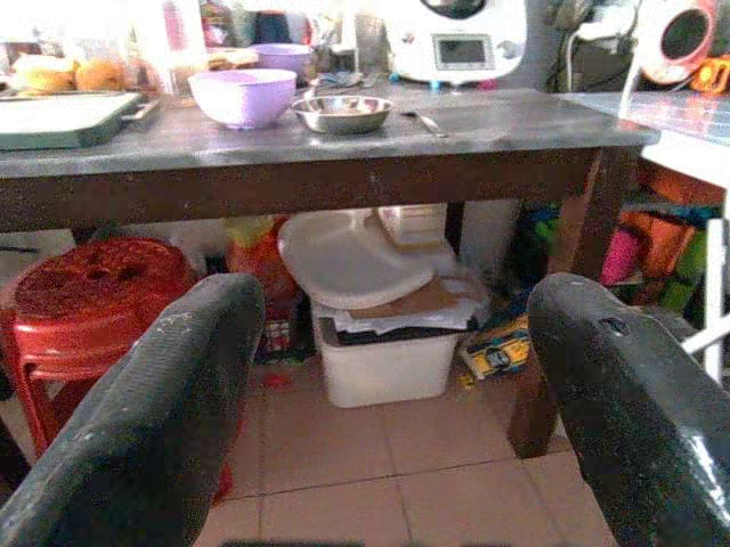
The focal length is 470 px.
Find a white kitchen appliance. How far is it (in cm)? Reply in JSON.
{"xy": [457, 42], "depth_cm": 90.6}
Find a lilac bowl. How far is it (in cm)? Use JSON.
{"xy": [244, 99], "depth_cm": 57.4}
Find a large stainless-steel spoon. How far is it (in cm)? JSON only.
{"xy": [427, 122], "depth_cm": 63.3}
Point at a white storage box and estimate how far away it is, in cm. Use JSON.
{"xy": [408, 369], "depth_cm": 106.7}
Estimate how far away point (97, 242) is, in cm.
88.3
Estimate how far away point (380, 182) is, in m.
0.604
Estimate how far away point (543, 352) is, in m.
0.094
